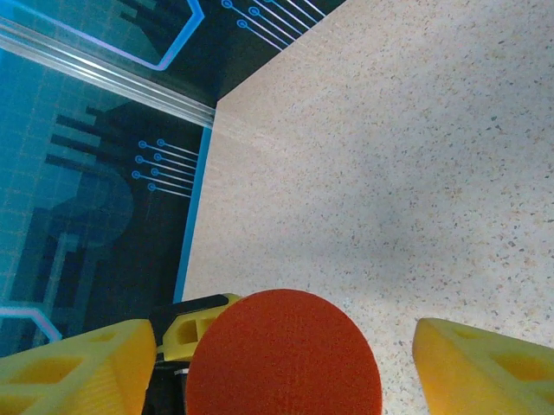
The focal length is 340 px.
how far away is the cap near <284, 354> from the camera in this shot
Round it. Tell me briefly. Its depth is about 9 cm.
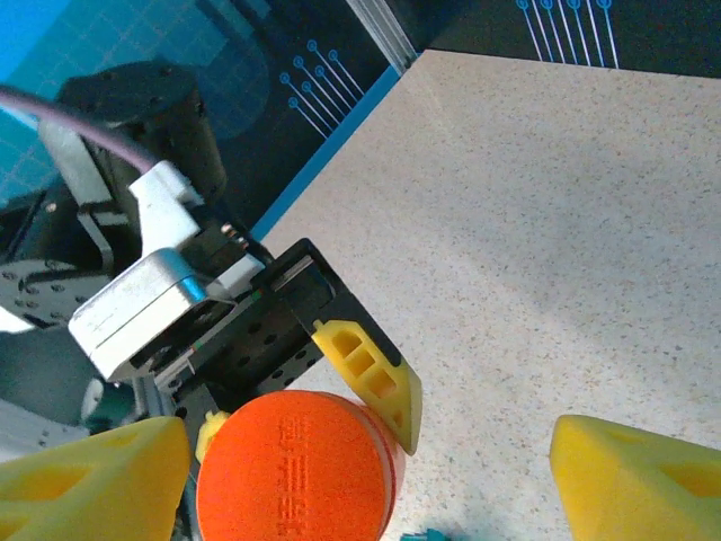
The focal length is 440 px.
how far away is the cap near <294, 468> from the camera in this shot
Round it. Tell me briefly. Its depth is about 11 cm.
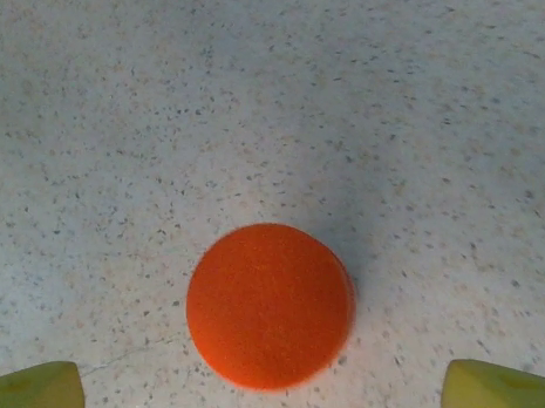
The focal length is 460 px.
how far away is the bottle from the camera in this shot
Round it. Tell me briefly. Its depth is about 14 cm.
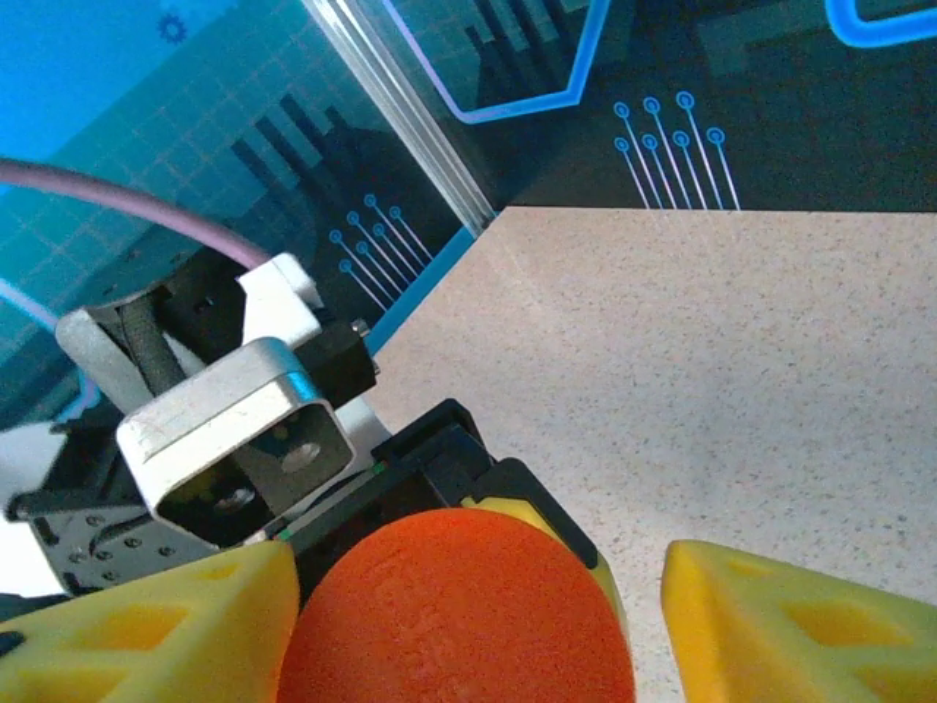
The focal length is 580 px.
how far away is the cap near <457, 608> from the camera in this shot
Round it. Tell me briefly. Its depth is about 8 cm.
